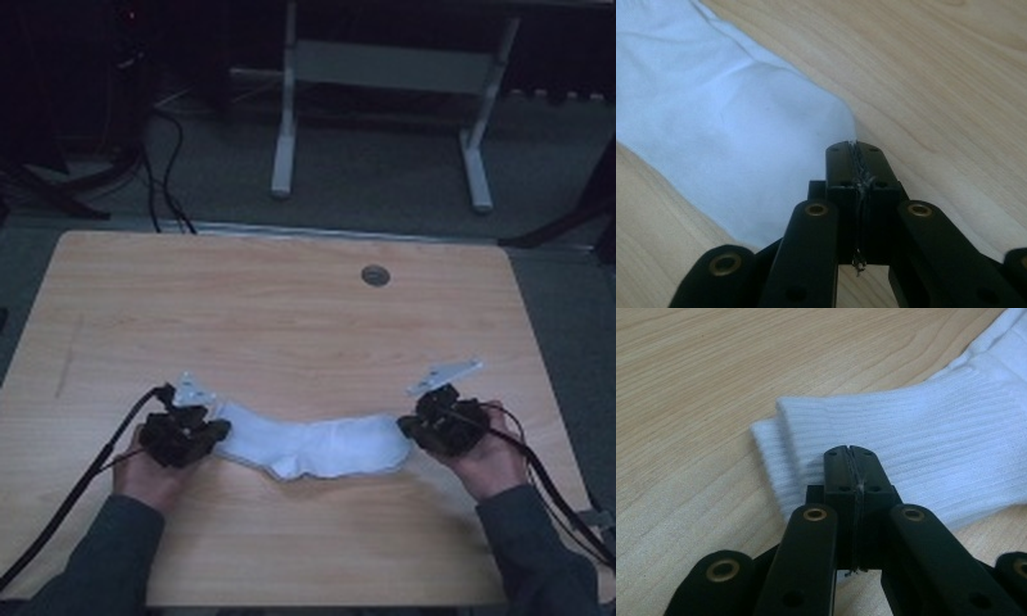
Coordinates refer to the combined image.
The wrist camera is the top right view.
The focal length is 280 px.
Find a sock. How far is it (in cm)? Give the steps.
Location: (699, 129)
Edge pixels: (639, 154), (734, 27)
Span in the image = √((734 - 639)² + (154 - 27)²) = 159 px
Actual span ≈ 9.2 cm
Distance from the camera = focal length × actual span / span in the image = 280 × 9.2 / 159 = 16.2 cm
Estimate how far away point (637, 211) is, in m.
0.140
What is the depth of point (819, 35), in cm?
17.1
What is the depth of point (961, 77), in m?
0.166
